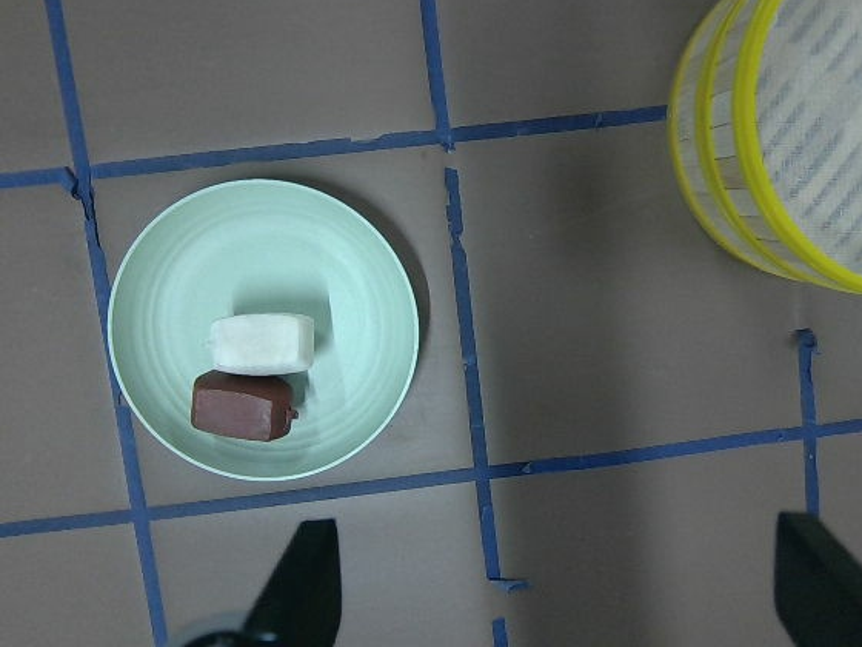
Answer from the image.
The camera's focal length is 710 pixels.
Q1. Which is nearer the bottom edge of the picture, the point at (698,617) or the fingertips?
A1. the point at (698,617)

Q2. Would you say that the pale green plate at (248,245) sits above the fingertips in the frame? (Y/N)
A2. Y

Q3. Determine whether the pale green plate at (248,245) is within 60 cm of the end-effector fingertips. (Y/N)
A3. Y

